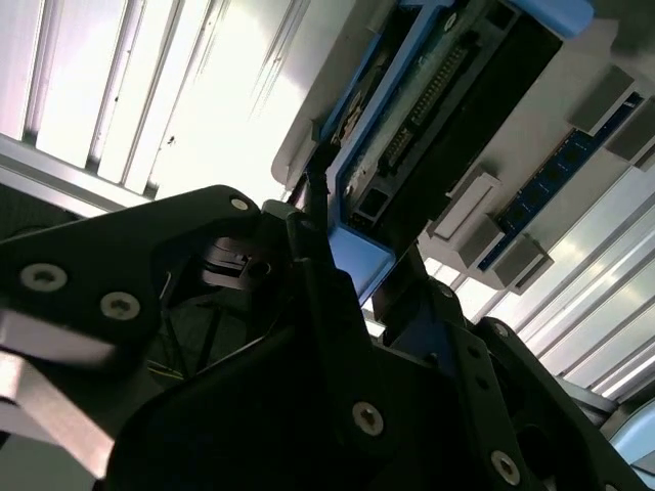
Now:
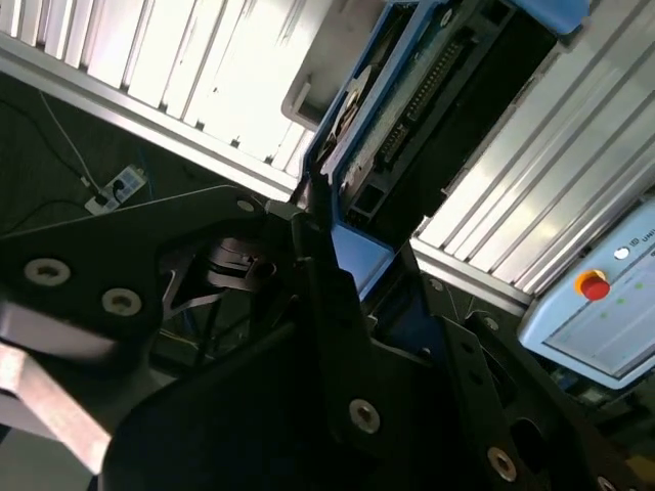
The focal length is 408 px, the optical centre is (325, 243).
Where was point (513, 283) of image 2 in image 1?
[590, 388]
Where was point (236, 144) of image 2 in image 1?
hidden
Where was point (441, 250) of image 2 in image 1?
hidden
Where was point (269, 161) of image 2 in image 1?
hidden
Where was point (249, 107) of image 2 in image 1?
[223, 167]
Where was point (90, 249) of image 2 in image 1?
on the gripper
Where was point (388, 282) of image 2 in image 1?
moved
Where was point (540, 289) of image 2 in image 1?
[626, 396]
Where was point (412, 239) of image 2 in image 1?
hidden
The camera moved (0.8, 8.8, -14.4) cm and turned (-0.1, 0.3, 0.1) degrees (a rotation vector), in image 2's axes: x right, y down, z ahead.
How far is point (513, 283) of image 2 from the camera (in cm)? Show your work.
Same point in image 1: (590, 388)
Lens distortion: small
Without the rotation = (590, 388) rotated by (0.1, -0.3, -0.1) degrees = (587, 386)
Shift in y = 386 - 283 = 103 px
Pixels from centre = 386 - 243 = 143 px
Depth = (focal length · move down - pixels from centre · move ahead) / shift = (408 · 8.8 - 143 · (-14.4)) / 103 = (3590.4 - (-2059.2)) / 103 = 5649.6 / 103 = 54.9 cm
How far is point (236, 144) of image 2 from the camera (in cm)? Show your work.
Same point in image 1: hidden, so can't triangulate
Depth ≈ 44.0 cm
